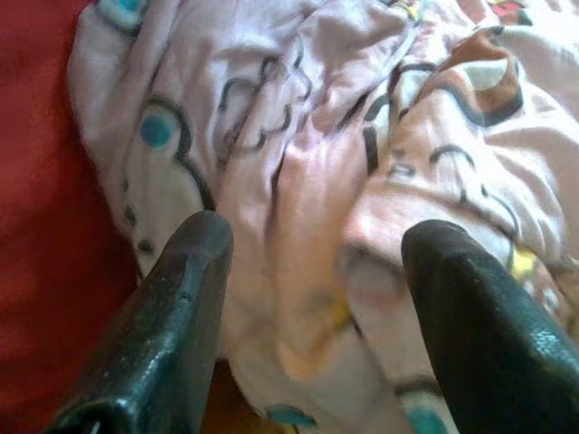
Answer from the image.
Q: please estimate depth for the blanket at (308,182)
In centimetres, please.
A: It's about 23.1 cm away.
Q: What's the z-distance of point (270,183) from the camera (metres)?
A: Around 0.241 m.
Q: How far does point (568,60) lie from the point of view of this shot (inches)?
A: Maybe 9.3 in.
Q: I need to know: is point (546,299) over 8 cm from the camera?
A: Yes
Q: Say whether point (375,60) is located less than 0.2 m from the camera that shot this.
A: No
